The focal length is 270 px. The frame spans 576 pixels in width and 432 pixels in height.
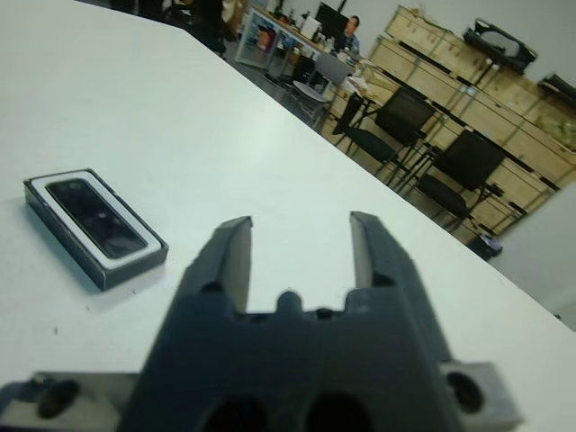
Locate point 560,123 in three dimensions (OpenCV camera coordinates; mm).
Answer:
(1893, -772, 1862)

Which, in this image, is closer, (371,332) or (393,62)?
(371,332)

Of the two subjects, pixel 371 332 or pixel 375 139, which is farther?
pixel 375 139

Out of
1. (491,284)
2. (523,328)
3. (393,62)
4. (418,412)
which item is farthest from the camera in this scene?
(393,62)

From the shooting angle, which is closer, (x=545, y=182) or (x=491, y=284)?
(x=491, y=284)

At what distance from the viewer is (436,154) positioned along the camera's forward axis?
7.192 feet

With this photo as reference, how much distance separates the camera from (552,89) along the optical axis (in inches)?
71.59

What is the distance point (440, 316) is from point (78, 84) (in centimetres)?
57.7

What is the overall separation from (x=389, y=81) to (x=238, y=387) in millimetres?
3065

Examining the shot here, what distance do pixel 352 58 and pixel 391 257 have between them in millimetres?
3567

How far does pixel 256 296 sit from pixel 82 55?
0.492 m

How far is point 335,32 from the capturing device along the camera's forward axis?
318.6 cm

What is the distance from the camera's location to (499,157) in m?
1.973

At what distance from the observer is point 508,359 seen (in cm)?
34.9

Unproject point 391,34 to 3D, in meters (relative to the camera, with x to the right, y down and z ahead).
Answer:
(0.885, -1.853, 2.501)

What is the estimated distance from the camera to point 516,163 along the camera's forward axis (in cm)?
205.4

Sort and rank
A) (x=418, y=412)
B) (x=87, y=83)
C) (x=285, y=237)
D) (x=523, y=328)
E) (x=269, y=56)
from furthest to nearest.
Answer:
(x=269, y=56), (x=523, y=328), (x=87, y=83), (x=285, y=237), (x=418, y=412)

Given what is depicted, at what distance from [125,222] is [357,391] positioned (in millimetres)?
221

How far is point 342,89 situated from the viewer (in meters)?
2.426

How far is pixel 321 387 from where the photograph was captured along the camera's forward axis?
0.147 ft

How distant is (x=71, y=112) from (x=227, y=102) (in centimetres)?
29.5

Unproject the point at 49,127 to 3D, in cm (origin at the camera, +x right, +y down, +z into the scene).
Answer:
(-26.0, -10.9, 27.4)

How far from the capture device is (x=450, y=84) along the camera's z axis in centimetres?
230.8
